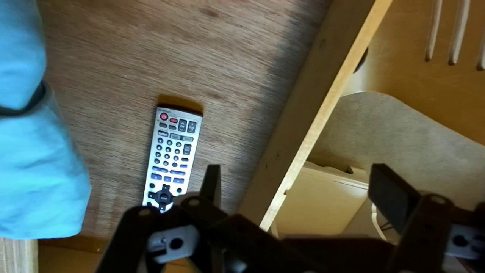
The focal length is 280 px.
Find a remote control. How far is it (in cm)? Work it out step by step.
Pixel: (177, 120)
Edge pixels: (149, 155), (192, 163)
Span in the image = sqrt((192 - 149)**2 + (163 - 155)**2) = 44 px
Real span ~ 5.0 cm
Depth = focal length * real span / span in the image = 280 * 5.0 / 44 = 31.8 cm
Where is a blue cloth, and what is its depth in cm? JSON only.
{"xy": [44, 177], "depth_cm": 15.6}
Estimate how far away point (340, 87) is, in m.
0.22
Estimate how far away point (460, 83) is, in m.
0.37
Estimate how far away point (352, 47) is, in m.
0.21
